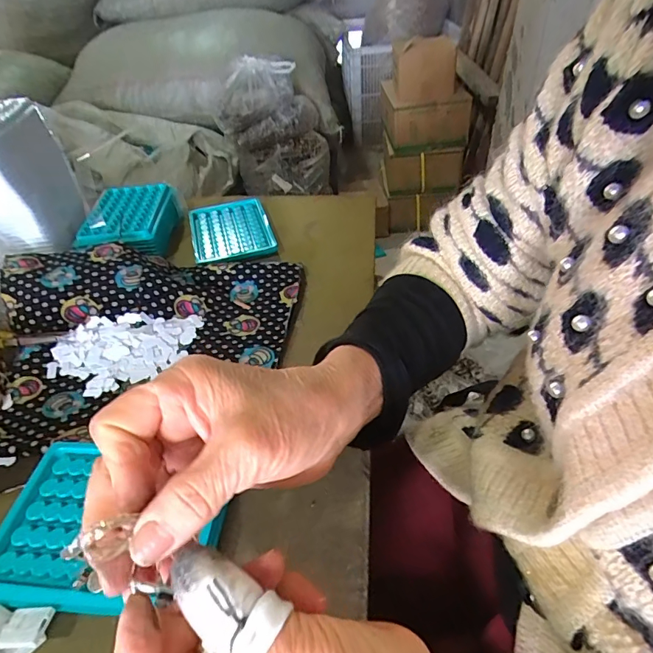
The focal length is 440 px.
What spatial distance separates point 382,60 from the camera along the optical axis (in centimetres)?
239.4

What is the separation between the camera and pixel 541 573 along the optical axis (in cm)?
21.7

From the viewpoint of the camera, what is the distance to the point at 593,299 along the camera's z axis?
199 mm

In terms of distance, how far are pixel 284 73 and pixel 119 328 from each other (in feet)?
4.641

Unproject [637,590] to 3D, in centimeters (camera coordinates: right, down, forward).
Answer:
(11.8, 10.0, 16.7)

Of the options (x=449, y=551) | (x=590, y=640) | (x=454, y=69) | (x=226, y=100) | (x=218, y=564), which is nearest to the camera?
(x=218, y=564)

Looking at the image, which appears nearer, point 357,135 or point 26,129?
point 26,129

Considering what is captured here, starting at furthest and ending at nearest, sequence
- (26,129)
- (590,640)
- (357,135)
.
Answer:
(357,135)
(26,129)
(590,640)

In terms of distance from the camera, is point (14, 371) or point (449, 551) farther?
point (14, 371)

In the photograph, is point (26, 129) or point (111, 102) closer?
point (26, 129)

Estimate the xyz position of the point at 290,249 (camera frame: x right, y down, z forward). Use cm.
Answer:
(-4.3, -9.4, 53.5)

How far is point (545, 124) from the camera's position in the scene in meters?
0.261

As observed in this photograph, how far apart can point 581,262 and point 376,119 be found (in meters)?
2.669

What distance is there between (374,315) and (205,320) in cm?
21.5

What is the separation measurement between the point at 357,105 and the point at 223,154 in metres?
1.158

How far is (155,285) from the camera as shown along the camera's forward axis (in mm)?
445

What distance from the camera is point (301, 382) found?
0.208 m

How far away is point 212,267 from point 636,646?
0.446 m

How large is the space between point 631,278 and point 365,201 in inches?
18.39

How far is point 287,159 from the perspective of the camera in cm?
155.5

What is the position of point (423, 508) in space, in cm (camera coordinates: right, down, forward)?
(8.3, 15.5, 37.7)

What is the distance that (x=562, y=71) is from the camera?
25.9 cm

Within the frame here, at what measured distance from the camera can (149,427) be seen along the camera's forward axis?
18.9 centimetres
